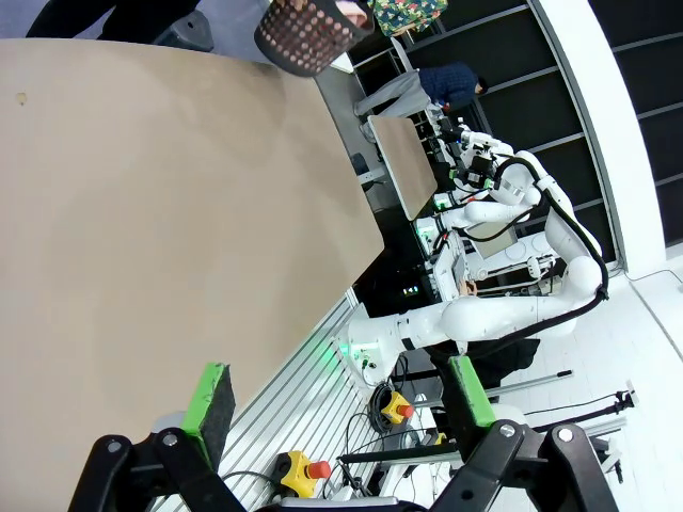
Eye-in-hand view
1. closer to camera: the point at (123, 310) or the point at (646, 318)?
The point at (123, 310)
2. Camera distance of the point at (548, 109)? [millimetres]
3820 millimeters
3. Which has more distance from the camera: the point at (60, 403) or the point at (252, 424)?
The point at (252, 424)
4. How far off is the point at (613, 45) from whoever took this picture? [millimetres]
3075 millimeters
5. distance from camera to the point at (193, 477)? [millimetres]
83 millimeters
